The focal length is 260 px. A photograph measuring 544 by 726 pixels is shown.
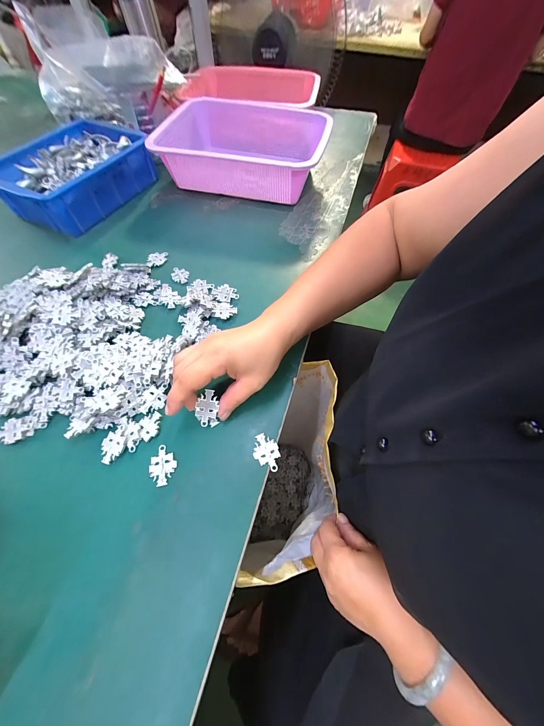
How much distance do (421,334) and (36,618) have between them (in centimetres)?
37.7

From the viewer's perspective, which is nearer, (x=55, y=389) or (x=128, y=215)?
(x=55, y=389)

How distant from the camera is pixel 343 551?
0.27m

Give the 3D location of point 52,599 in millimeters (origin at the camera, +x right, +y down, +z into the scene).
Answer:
(-180, 194, 214)

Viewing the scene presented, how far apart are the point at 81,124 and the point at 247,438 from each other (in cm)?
65.3

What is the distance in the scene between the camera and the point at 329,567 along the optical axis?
26.9 centimetres

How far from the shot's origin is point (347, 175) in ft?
1.83

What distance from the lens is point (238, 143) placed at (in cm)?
59.6

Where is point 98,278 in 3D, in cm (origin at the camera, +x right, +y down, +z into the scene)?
(-22.8, -11.1, 34.3)

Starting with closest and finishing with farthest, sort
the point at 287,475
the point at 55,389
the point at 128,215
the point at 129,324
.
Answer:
1. the point at 55,389
2. the point at 129,324
3. the point at 128,215
4. the point at 287,475

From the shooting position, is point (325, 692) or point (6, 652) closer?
point (6, 652)

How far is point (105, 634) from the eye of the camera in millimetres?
204

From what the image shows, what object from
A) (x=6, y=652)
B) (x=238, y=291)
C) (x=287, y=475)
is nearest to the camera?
(x=6, y=652)

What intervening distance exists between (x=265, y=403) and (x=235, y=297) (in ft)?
0.53

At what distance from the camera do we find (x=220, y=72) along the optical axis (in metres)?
0.62

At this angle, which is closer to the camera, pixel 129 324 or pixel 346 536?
pixel 346 536

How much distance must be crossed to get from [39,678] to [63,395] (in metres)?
0.22

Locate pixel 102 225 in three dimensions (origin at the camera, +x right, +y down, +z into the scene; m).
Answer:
(-0.299, -0.243, 0.461)

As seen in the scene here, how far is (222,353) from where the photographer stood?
23.2cm

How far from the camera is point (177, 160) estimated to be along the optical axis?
43.8cm

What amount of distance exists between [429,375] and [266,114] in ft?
2.01

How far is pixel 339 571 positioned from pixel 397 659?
0.07 m

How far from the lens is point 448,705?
0.20m
